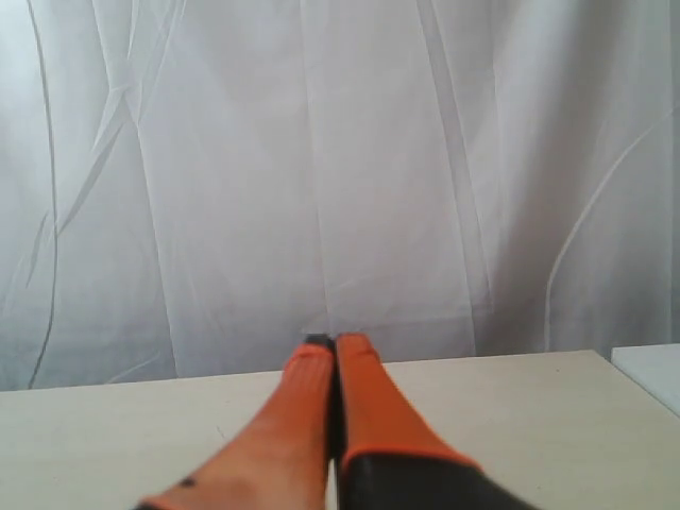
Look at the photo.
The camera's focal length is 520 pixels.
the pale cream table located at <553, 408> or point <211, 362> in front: the pale cream table located at <553, 408>
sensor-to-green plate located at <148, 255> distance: no green plate in view
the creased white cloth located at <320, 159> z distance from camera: 0.763 m
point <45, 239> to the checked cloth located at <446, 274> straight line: not in view
